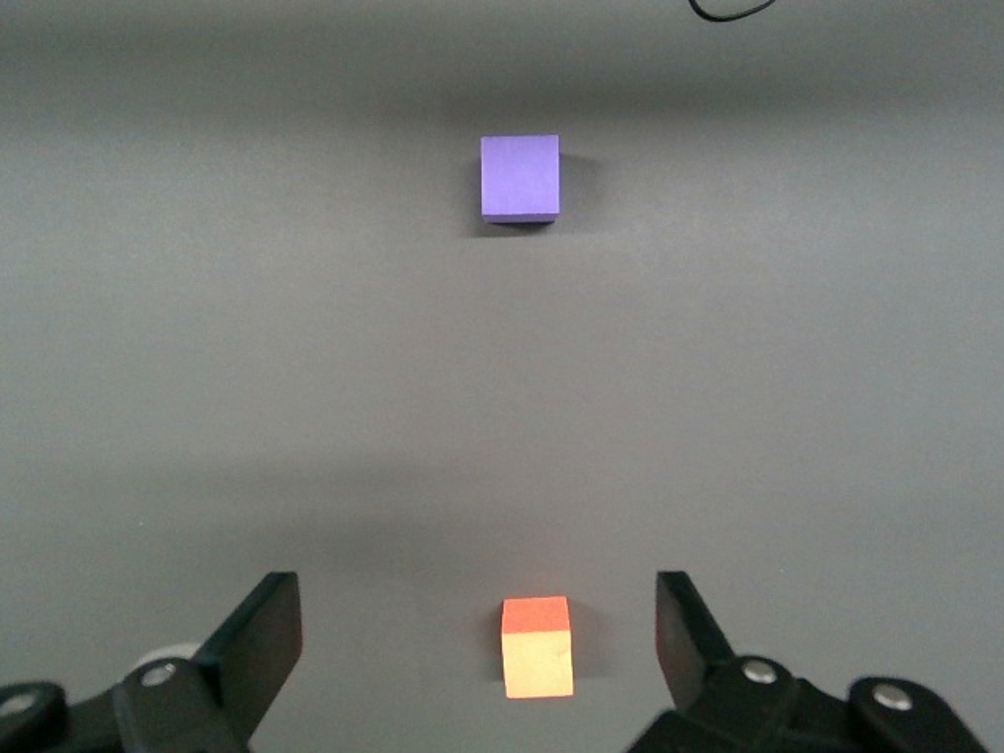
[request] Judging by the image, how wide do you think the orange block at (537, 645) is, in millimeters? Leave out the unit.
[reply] 61
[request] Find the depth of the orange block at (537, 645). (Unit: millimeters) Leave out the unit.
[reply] 525
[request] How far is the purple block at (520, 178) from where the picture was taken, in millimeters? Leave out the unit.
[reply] 474
